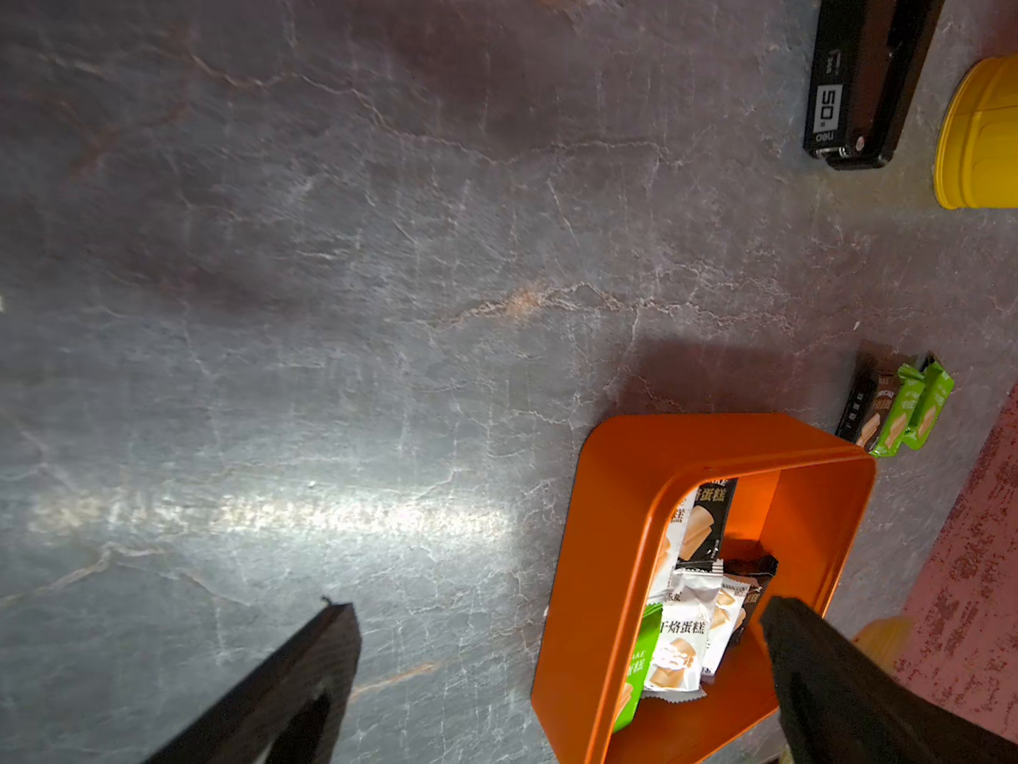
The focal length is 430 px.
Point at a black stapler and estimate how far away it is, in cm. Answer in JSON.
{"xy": [875, 35], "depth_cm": 19.9}
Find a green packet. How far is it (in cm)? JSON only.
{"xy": [646, 661], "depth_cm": 24.2}
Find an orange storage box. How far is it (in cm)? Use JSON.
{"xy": [815, 534], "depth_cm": 29.8}
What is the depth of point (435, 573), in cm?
19.3
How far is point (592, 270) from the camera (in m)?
0.188
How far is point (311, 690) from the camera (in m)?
0.079
